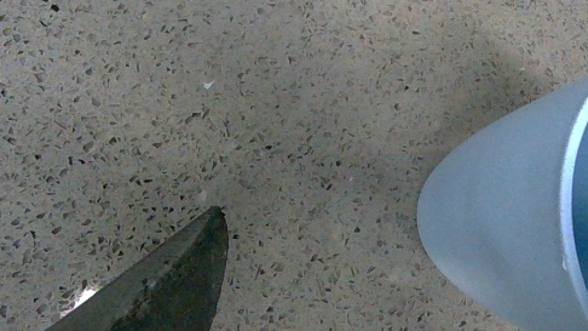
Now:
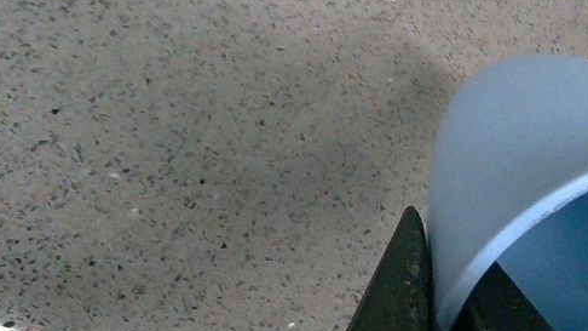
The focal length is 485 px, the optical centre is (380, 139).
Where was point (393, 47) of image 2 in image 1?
[527, 35]
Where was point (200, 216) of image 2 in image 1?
[335, 198]
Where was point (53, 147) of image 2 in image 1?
[204, 120]
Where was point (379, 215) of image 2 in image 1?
hidden
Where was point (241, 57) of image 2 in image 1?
[377, 39]
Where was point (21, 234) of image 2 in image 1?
[175, 203]
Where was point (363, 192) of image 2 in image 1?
hidden
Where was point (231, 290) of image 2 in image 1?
[363, 275]
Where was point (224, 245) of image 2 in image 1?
[357, 229]
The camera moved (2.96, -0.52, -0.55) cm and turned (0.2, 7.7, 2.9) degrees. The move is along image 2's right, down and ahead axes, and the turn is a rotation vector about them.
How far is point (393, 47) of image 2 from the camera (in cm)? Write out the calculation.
Same point in image 1: (527, 35)
Lens distortion: small
Corrected for the turn = (527, 35) rotated by (-0.2, -7.7, -2.9) degrees = (453, 34)
Disparity in x = 453 − 393 = 60 px
Pixels from centre = 453 − 380 = 73 px
Depth = (focal length × move right − pixels from centre × move ahead) ÷ disparity = (485 × 2.96 − 73 × (-0.55)) ÷ 60 = (1435.6 − (-40.15)) ÷ 60 = 1475.75 ÷ 60 = 24.6 cm
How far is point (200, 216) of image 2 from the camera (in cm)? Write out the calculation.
Same point in image 1: (335, 198)
Lens distortion: small
Corrected for the turn = (335, 198) rotated by (-0.2, -7.7, -2.9) degrees = (271, 205)
Disparity in x = 271 − 200 = 71 px
Pixels from centre = 271 − 380 = -109 px
Depth = (focal length × move right − pixels from centre × move ahead) ÷ disparity = (485 × 2.96 − (-109) × (-0.55)) ÷ 71 = (1435.6 − 59.95) ÷ 71 = 1375.65 ÷ 71 = 19.4 cm
